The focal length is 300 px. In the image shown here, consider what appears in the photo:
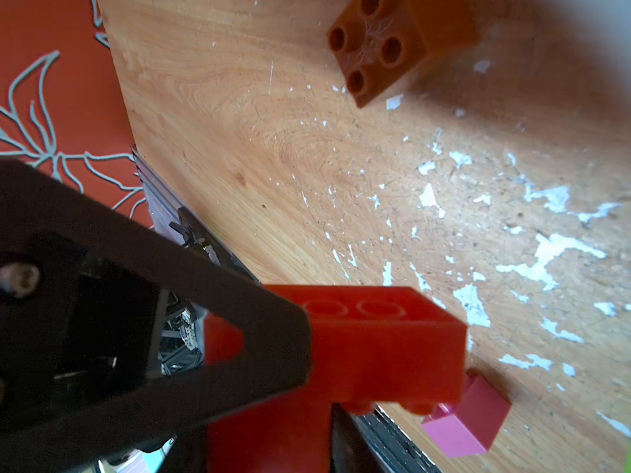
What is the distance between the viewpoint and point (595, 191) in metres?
0.121

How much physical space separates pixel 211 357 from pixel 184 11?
289 millimetres

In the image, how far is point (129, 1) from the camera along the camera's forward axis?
30.8cm

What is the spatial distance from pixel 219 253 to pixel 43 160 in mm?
377

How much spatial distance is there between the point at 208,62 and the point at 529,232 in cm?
25.6

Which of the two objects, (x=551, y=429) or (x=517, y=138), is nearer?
(x=517, y=138)

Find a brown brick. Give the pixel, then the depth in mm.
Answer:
[400, 38], 100 mm

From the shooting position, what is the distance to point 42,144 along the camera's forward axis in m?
0.439

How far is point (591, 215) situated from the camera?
0.124 metres

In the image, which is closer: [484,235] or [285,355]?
[285,355]

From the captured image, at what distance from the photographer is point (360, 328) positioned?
0.074 meters

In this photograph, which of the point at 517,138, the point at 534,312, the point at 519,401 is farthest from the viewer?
the point at 519,401

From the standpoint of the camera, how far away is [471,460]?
0.219 meters

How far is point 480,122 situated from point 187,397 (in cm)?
14.1

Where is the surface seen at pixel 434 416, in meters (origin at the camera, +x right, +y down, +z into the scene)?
(0.065, 0.095, 0.181)

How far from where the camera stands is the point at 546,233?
0.444ft

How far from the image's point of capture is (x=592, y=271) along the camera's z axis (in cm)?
13.1

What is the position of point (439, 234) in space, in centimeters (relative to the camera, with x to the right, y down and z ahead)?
(6.2, -0.1, 16.7)
